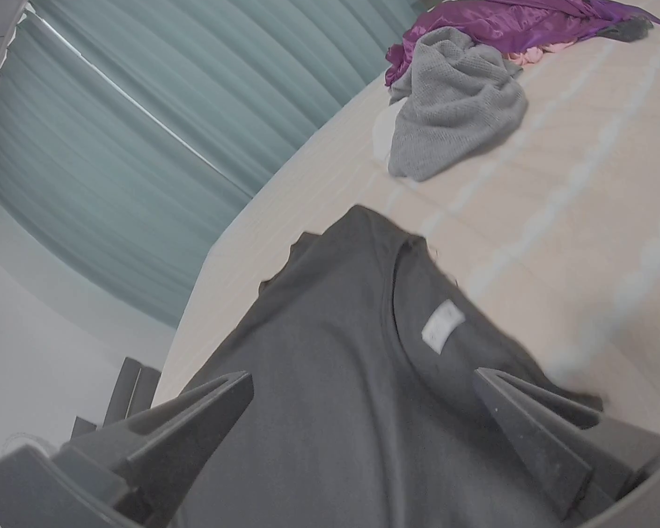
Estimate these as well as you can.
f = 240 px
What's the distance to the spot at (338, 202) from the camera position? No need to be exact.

The camera is separated from the spot at (338, 202) by 38 centimetres.

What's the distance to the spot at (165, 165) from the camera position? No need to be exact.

The camera is separated from the spot at (165, 165) by 132 centimetres.

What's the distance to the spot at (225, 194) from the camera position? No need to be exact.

The camera is separated from the spot at (225, 194) by 148 centimetres.

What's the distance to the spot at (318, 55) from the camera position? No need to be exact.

The camera is separated from the spot at (318, 55) by 105 centimetres.

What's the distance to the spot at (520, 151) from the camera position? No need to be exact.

The camera is separated from the spot at (520, 151) by 17 centimetres.

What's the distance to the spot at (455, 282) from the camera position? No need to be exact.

The camera is separated from the spot at (455, 282) by 16 centimetres.

